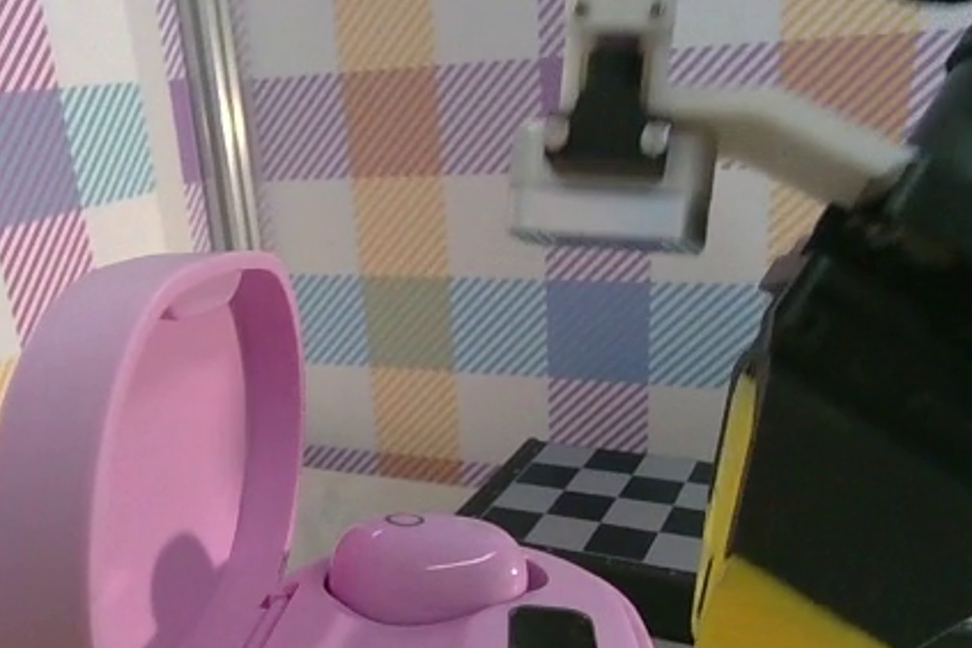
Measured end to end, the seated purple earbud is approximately 2.1 centimeters.
